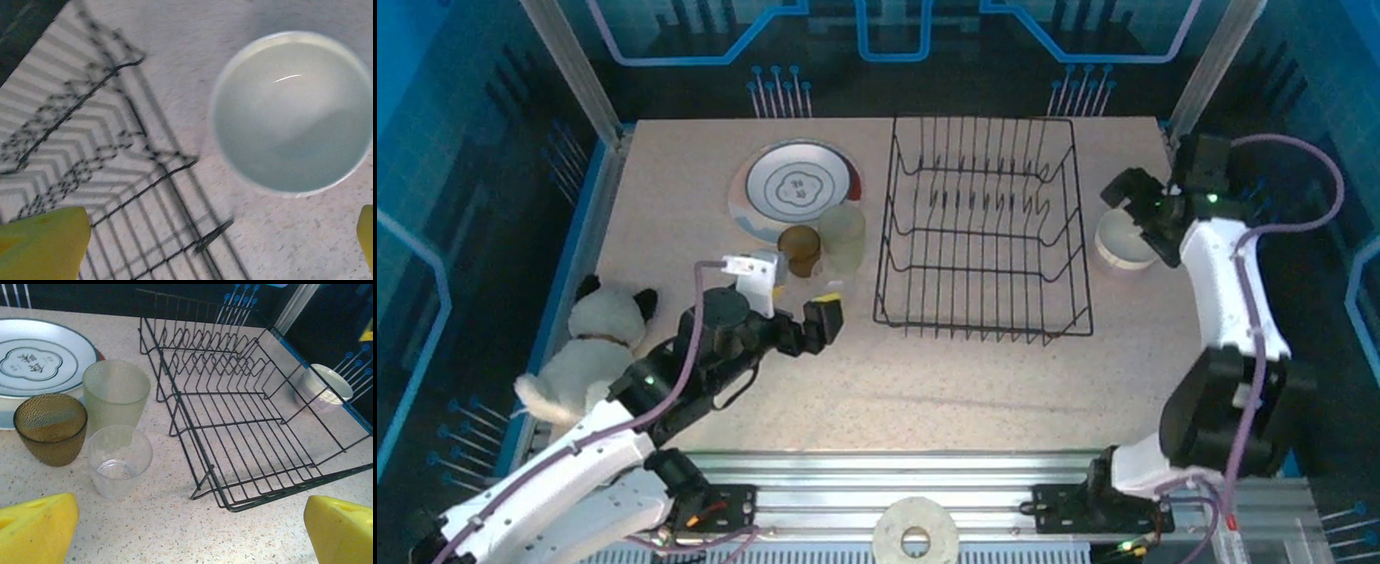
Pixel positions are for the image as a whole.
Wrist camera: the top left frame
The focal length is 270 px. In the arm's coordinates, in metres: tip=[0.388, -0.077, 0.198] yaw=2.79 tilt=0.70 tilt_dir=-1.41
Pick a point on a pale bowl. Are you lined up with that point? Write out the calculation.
Pale bowl: at (295, 112)
Spot straight below the gripper: (278, 189)
Gap right in the picture ≈ 0.003 m
Gap up in the picture ≈ 0.066 m
Picture right, in the arm's axes = (cos(yaw), sin(yaw)) = (cos(2.79), sin(2.79)) = (-0.939, 0.344)
Picture up, in the arm's axes = (-sin(yaw), cos(yaw)) = (-0.344, -0.939)
Move = gap right · picture right + gap up · picture up = 0.003 · (-0.939, 0.344) + 0.066 · (-0.344, -0.939) = (-0.026, -0.061) m
New position = tip + move = (0.388, -0.077) + (-0.026, -0.061) = (0.362, -0.138) m
Length of the move = √((-0.026)² + (-0.061)²) = 0.066 m
Lined up (within 0.02 m)? 0.066 ≥ 0.02, so no
